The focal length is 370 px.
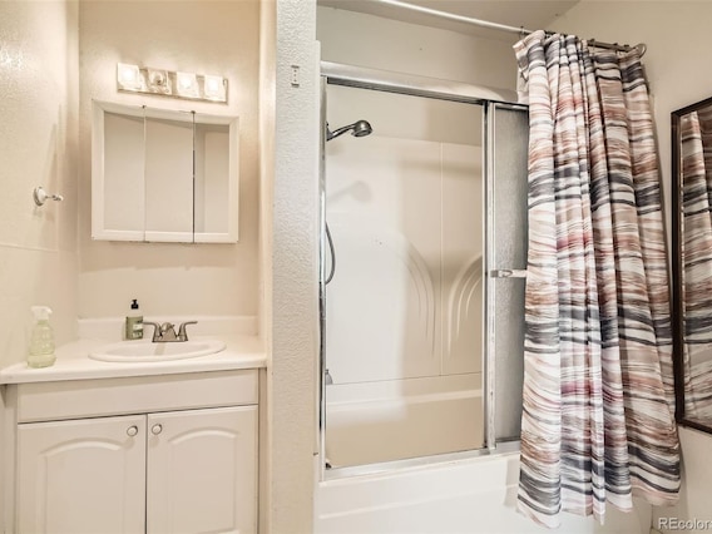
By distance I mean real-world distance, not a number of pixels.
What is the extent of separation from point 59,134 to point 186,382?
1.24 m

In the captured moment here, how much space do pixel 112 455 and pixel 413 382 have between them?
152cm

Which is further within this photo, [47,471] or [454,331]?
[454,331]

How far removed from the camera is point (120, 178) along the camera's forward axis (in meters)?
1.75

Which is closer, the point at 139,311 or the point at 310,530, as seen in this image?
the point at 310,530

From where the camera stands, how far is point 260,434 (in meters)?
1.46

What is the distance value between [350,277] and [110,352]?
1204 millimetres

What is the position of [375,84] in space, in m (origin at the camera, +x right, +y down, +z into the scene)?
(0.07, -0.65, 1.31)

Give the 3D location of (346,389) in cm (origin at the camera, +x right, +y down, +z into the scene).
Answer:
(-6, 69, 206)

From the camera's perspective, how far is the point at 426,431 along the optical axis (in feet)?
6.68

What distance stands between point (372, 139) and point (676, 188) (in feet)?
4.48

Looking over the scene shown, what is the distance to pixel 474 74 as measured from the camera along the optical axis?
225 cm

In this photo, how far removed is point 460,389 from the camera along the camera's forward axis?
7.24 feet

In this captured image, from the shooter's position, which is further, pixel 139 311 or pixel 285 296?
pixel 139 311

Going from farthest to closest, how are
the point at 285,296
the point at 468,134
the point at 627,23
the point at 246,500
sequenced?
the point at 468,134, the point at 627,23, the point at 246,500, the point at 285,296

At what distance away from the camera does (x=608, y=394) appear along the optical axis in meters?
1.39

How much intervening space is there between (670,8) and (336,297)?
6.23 feet

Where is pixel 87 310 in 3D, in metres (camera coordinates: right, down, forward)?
(-1.33, 0.21, 1.74)

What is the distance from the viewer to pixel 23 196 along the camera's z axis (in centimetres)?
128

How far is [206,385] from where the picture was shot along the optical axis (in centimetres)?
140

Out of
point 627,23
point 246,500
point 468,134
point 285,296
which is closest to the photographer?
point 285,296

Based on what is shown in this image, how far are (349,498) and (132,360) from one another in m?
0.94

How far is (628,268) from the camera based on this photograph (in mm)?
1425
